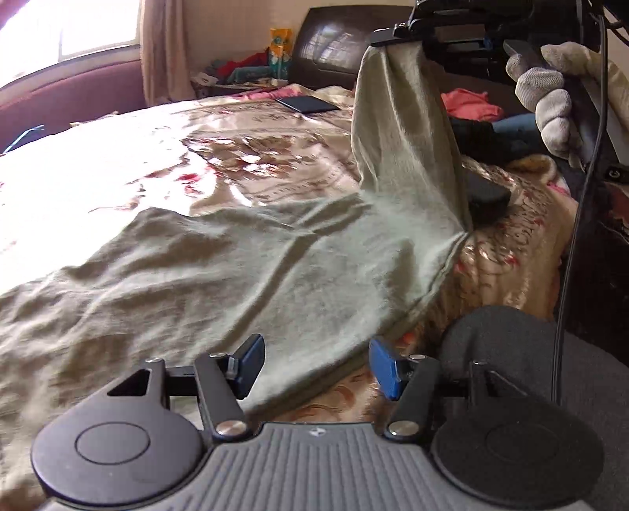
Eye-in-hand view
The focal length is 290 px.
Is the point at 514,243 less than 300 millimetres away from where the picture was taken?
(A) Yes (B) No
B

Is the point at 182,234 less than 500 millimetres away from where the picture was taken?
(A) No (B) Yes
B

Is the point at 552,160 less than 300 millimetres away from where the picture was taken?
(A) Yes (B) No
B

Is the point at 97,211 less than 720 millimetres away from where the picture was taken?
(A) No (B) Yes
B

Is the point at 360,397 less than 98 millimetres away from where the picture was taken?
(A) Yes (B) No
B

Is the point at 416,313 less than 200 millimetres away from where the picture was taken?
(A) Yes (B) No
B

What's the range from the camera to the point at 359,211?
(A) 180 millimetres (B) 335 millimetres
B

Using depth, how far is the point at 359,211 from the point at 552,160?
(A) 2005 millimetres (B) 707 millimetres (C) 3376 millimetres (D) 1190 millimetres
B

